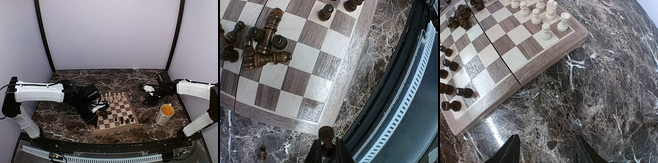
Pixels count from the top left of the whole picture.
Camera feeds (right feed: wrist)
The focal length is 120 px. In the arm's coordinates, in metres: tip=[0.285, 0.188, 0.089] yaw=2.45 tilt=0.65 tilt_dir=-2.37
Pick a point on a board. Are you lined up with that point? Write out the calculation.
Board: pixel (538, 57)
Going straight down, the gripper lands at: (542, 125)
Error right in the image ≈ -0.006 m
Error up in the image ≈ 0.099 m
Image right, in the arm's axes = (cos(yaw), sin(yaw)) = (cos(2.45), sin(2.45)) = (-0.770, 0.638)
Image up, in the arm's axes = (-sin(yaw), cos(yaw)) = (-0.638, -0.770)
Move = error right · image right + error up · image up = -0.006 · (-0.770, 0.638) + 0.099 · (-0.638, -0.770) = (-0.059, -0.080) m
Target = tip + move = (0.285, 0.188) + (-0.059, -0.080) = (0.226, 0.108) m
Distance to move = √((-0.059)² + (-0.080)²) = 0.099 m
Lined up (within 0.02 m)? 0.099 ≥ 0.02, so no
